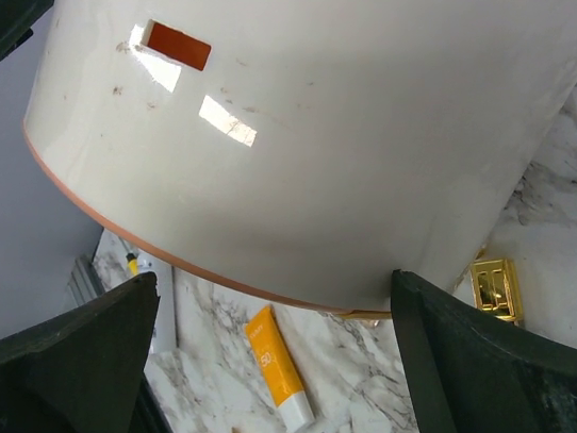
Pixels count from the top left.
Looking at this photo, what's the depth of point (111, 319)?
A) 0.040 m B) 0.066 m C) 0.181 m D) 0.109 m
D
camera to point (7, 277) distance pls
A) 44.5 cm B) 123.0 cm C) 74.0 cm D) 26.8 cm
C
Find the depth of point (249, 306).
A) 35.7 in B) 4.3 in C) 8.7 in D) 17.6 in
D
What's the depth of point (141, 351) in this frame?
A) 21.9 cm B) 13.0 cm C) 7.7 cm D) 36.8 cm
B
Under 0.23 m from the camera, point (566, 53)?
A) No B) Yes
B
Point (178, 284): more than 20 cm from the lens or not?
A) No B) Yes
B
